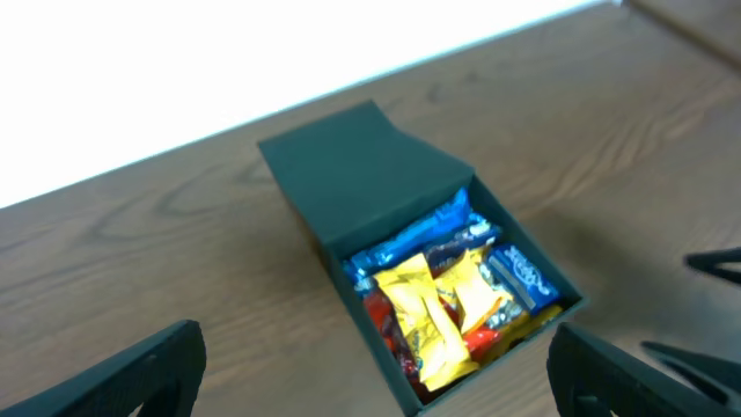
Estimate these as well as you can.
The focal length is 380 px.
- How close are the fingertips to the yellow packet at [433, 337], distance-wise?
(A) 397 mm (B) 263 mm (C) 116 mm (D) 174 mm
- B
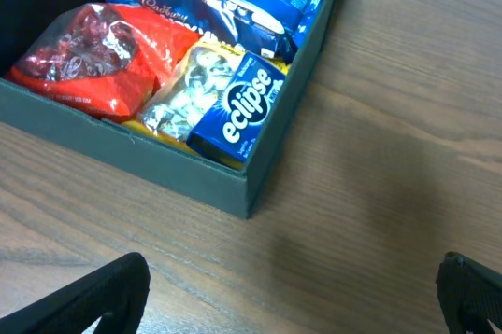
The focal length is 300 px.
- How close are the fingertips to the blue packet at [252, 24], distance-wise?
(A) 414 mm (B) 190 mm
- B
